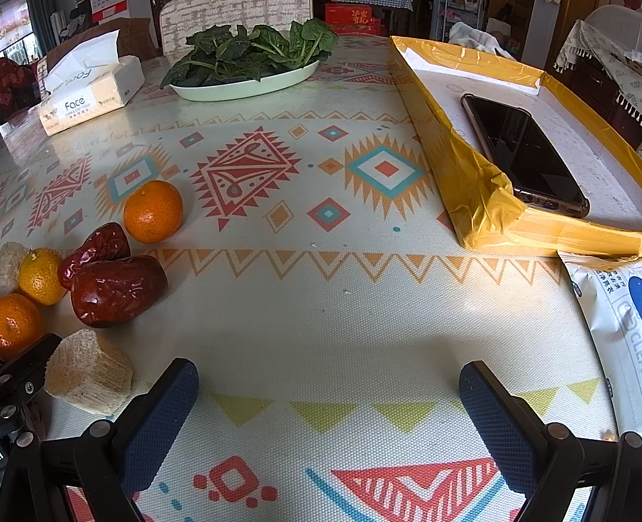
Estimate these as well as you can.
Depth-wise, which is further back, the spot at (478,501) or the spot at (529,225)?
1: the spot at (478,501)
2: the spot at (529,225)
2
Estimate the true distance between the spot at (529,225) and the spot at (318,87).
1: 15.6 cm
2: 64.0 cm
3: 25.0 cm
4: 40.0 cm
3
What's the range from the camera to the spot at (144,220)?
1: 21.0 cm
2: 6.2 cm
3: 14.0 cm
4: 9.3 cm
3
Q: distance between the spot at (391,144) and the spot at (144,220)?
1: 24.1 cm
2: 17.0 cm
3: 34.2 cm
2
